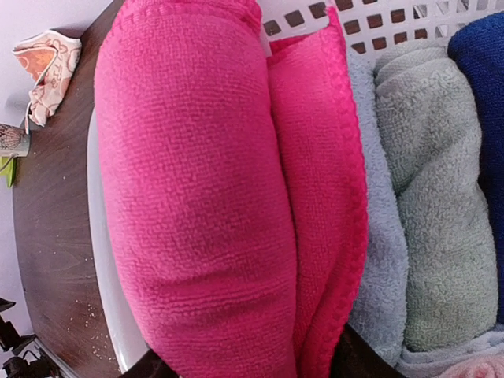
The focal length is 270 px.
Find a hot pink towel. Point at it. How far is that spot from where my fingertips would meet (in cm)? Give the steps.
Where the fingertips would meet: at (260, 330), depth ≈ 9.2 cm
Hot pink towel: at (324, 171), depth ≈ 7.5 cm
Ahead = object depth - fingertip depth = 7.5 - 9.2 = -1.7 cm
Right of the fingertips ≈ 1.8 cm
Down from the fingertips ≈ -5.9 cm
Total distance = √(ahead² + right² + down²) = √((-1.7)² + 1.8² + (-5.9)²) = 6.4 cm
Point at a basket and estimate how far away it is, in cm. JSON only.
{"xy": [375, 25], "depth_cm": 8.9}
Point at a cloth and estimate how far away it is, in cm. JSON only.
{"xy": [426, 108], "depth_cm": 8.1}
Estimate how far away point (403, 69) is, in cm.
8.4
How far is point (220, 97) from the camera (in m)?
0.061
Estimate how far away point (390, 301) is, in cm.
8.7
